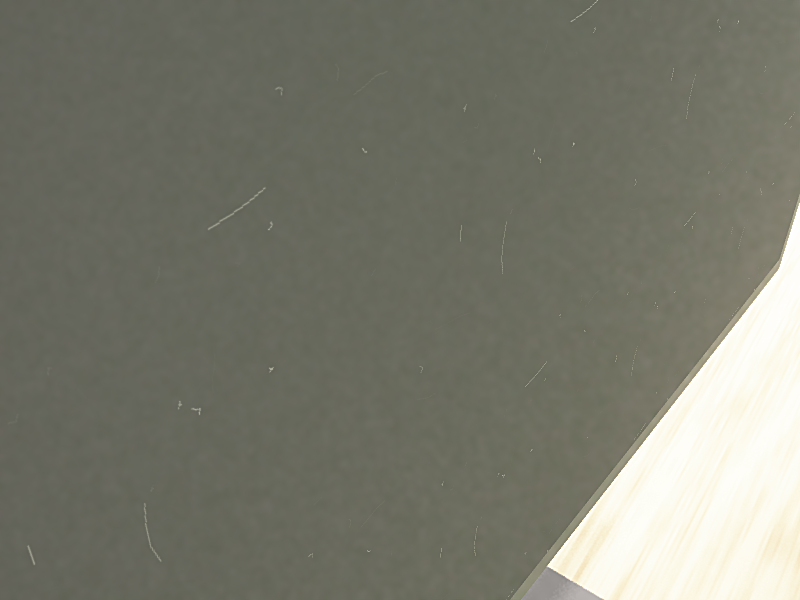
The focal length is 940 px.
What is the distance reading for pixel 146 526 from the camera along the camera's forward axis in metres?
0.138

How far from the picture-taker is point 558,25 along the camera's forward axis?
0.599ft

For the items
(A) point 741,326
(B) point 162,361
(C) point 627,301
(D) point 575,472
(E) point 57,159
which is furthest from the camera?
(A) point 741,326

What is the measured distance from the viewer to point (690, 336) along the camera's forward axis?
376 mm

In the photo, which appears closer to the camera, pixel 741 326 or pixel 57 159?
pixel 57 159

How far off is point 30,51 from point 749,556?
443mm

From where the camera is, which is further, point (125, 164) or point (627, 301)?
point (627, 301)

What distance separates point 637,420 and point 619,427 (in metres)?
0.021

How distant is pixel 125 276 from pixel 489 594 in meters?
0.206

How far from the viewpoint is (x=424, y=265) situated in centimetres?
17.6

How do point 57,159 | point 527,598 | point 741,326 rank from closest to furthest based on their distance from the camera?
point 57,159 < point 527,598 < point 741,326

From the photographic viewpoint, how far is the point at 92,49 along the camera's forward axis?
0.099m

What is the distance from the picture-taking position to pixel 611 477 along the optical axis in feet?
1.184

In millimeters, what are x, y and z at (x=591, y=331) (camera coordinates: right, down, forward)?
(55, 9, 271)

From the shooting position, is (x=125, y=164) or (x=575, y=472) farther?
(x=575, y=472)

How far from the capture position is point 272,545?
170 millimetres

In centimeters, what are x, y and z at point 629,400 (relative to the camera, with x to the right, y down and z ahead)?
(8.2, 3.6, 33.6)

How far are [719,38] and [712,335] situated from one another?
17.6cm

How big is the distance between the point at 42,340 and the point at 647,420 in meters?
0.300

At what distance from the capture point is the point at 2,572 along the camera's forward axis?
0.118 meters

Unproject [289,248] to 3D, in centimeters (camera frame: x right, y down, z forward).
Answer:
(-1.6, -0.8, 14.0)

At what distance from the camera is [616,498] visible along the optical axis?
0.484 metres

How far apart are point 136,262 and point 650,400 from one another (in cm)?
28.1
